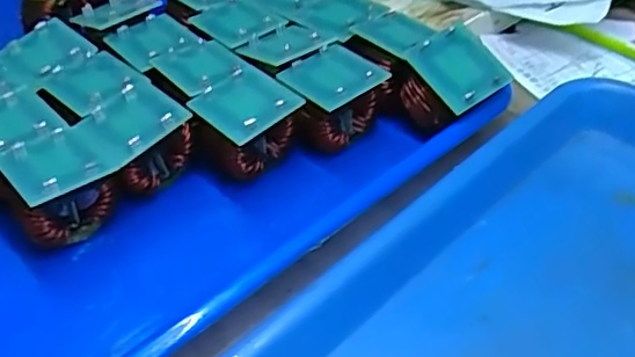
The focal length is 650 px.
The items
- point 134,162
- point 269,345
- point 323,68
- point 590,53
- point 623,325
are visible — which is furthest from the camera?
point 590,53

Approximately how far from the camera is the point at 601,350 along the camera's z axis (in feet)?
0.897

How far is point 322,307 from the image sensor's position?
0.269 metres

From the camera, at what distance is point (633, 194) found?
0.339 m

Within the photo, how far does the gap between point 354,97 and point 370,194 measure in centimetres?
6.0

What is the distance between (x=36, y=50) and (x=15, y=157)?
10.4 cm

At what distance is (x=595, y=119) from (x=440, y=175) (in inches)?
4.51

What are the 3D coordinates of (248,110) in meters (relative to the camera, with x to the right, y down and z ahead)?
(-0.036, -0.036, 0.341)

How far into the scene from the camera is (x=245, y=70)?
36.7 cm

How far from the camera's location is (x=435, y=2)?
1.512 ft

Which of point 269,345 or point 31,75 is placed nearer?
point 269,345

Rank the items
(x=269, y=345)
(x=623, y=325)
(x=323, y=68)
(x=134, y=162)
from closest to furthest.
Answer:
(x=269, y=345) < (x=623, y=325) < (x=134, y=162) < (x=323, y=68)

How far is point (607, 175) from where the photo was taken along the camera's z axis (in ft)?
1.137

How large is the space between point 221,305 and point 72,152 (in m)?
0.118

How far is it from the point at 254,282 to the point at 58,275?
0.356 ft

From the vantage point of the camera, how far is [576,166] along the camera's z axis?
35.0cm

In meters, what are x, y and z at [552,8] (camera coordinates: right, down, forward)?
(0.160, -0.115, 0.443)

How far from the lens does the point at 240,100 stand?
350mm

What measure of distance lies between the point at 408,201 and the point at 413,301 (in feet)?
0.161

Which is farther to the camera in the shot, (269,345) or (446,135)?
(446,135)

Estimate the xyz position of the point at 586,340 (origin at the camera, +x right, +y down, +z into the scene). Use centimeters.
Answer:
(11.5, 6.9, 27.7)

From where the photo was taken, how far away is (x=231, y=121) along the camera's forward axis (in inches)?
13.37
